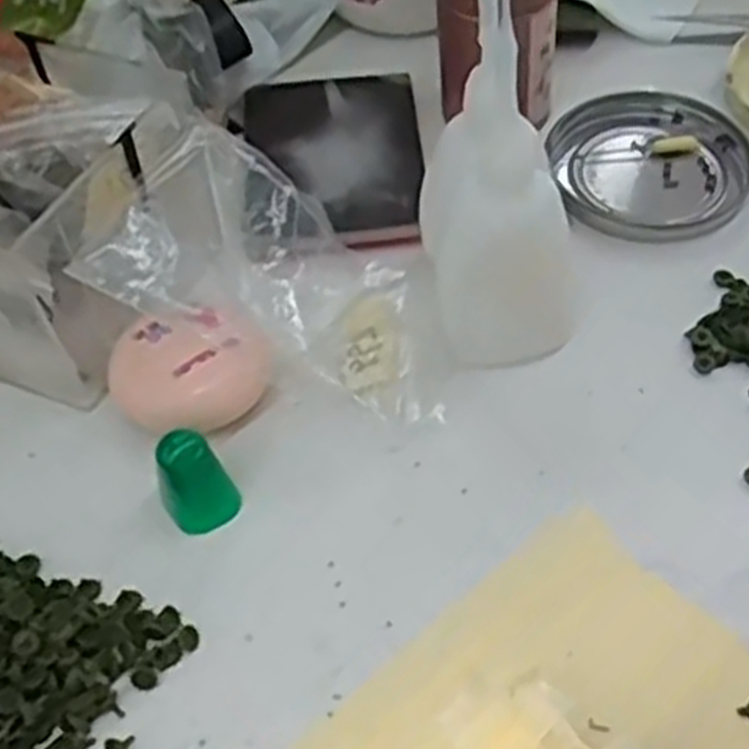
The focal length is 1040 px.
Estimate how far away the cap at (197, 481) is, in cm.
30.1
